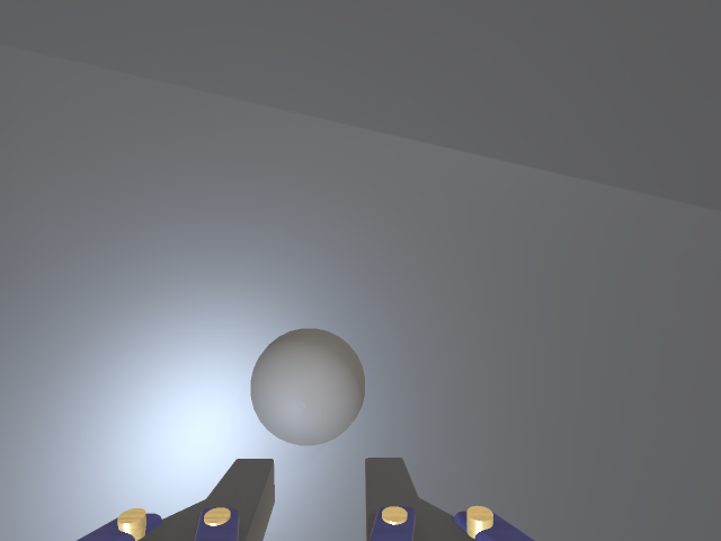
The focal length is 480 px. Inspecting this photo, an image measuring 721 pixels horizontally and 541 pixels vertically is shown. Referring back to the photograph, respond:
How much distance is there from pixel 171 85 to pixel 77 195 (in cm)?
5.5

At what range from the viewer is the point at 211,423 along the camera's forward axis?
0.190m

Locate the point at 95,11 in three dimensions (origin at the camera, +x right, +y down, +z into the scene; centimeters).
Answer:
(-9.8, -9.5, 17.7)

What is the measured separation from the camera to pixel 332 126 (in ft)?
0.593

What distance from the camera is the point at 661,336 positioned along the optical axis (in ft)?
0.615

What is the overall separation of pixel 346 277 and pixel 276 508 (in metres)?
0.097

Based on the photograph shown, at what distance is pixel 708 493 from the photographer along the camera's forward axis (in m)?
0.193

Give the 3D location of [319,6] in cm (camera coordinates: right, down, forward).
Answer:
(-1.5, -9.7, 17.7)

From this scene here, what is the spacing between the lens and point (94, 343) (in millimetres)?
187

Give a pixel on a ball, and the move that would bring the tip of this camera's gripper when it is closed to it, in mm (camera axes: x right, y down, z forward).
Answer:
(308, 387), offset (-7, -13, 37)

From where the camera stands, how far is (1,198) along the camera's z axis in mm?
183

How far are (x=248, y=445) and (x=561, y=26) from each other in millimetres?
200

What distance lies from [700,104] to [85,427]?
26.8cm

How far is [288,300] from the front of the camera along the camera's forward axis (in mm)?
186

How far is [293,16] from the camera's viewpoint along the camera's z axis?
177mm
